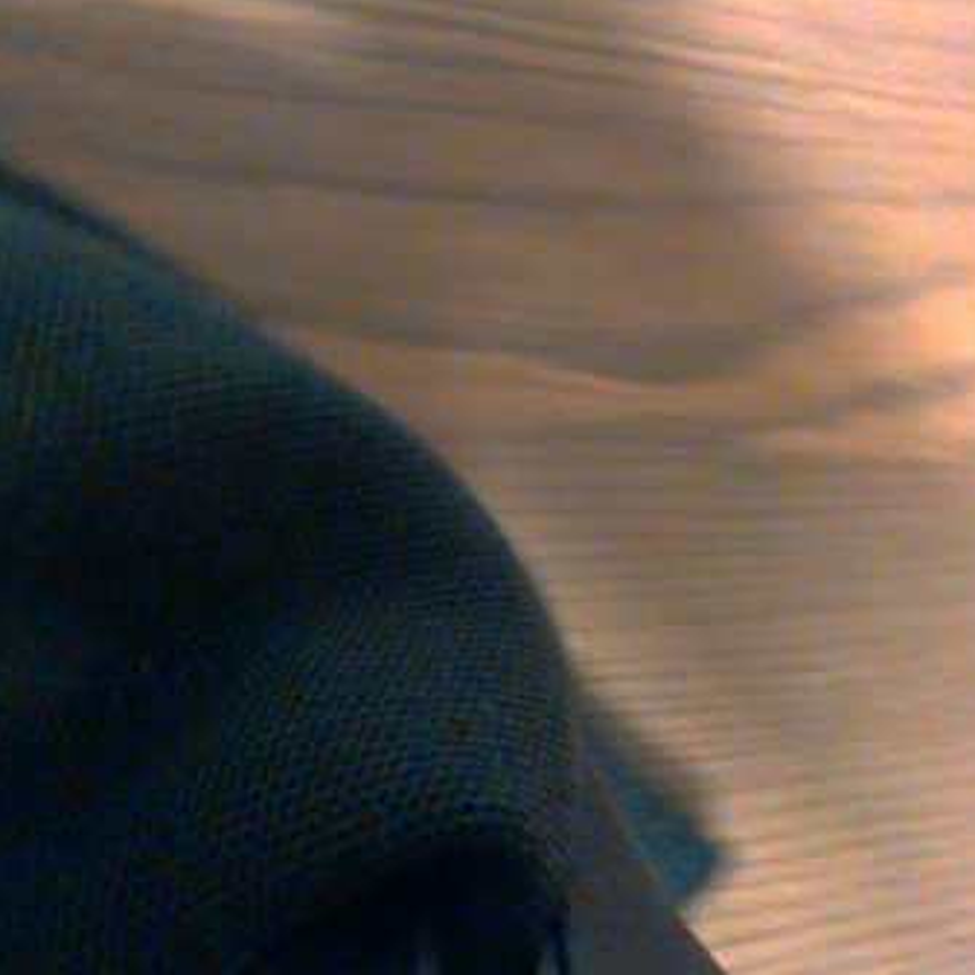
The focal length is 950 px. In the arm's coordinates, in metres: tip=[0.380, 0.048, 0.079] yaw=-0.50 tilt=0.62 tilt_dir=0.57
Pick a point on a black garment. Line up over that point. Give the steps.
Black garment: at (71, 685)
Spot straight below the gripper: (337, 676)
Error right in the image ≈ -0.040 m
Error up in the image ≈ 0.010 m
Image right, in the arm's axes = (cos(yaw), sin(yaw)) = (cos(-0.50), sin(-0.50)) = (0.878, -0.479)
Image up, in the arm's axes = (-sin(yaw), cos(yaw)) = (0.479, 0.878)
Move = error right × image right + error up × image up = -0.040 × (0.878, -0.479) + 0.010 × (0.479, 0.878) = (-0.030, 0.028) m
New position = tip + move = (0.380, 0.048) + (-0.030, 0.028) = (0.350, 0.076) m
Length of the move = √((-0.030)² + 0.028²) = 0.041 m
Lined up before the move (within 0.02 m)? 0.041 ≥ 0.02, so no
